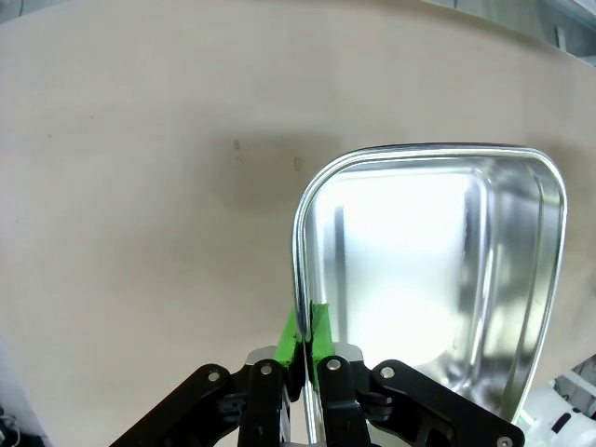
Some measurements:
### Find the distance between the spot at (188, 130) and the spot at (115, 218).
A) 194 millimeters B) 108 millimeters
B)

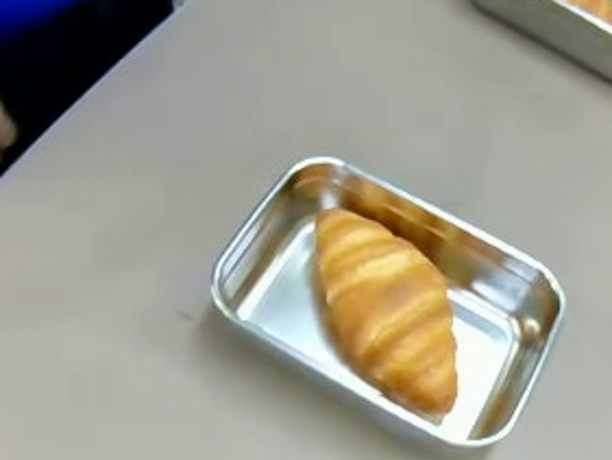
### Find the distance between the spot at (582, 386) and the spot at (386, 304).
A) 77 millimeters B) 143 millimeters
B)

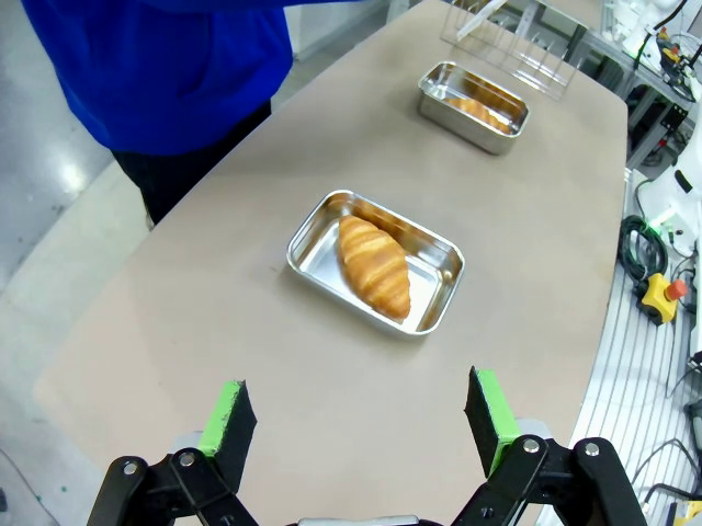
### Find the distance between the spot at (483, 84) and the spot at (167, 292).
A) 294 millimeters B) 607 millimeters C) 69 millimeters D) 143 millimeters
B)

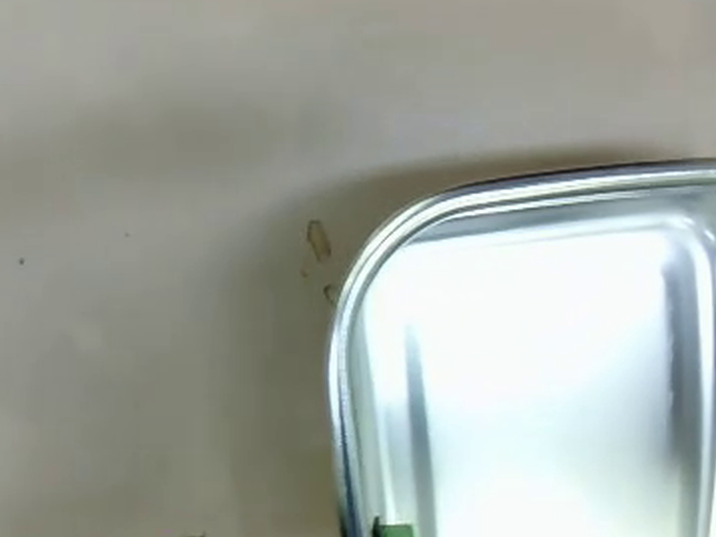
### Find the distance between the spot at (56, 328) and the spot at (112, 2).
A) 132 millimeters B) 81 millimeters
B)

